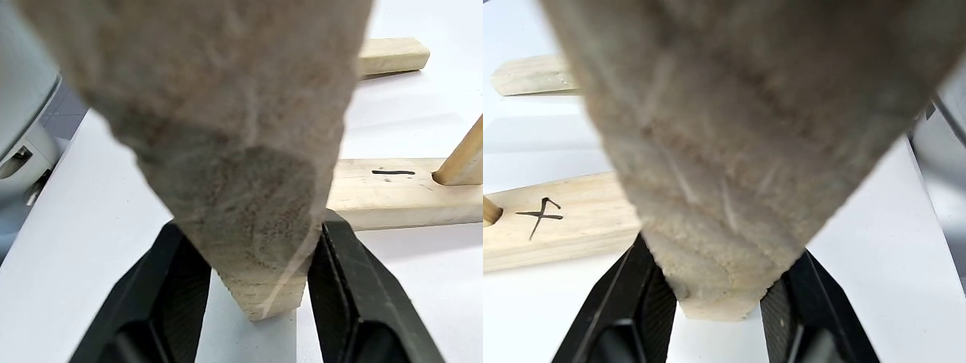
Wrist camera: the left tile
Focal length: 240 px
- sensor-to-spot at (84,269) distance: 13.6 centimeters
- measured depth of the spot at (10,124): 15.3 centimeters
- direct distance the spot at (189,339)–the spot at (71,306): 9.7 centimeters
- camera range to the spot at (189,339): 6.3 centimeters
